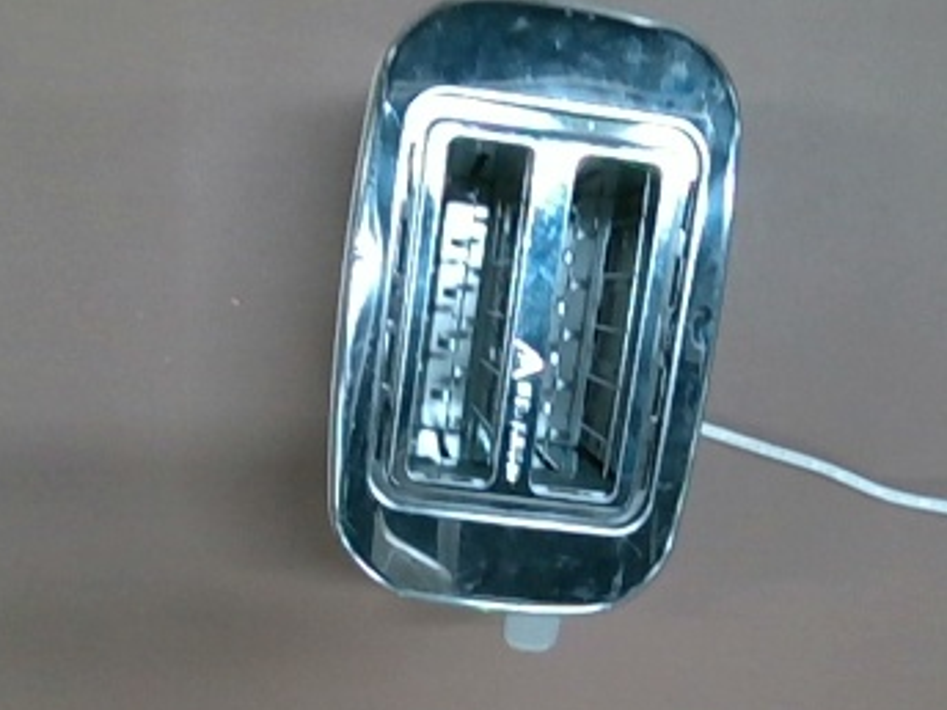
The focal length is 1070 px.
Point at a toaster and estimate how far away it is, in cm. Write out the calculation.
Pixel: (532, 331)
Edge pixels: (489, 609), (569, 9)
Apparent span = sqrt((569 - 489)^2 + (609 - 9)^2) = 605 px
Physical span ≈ 24.4 cm
Distance from the camera = focal length * physical span / apparent span = 1070 * 24.4 / 605 = 43.2 cm
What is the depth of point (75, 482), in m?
0.617
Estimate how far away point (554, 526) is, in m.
0.448
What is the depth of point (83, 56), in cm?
57.6
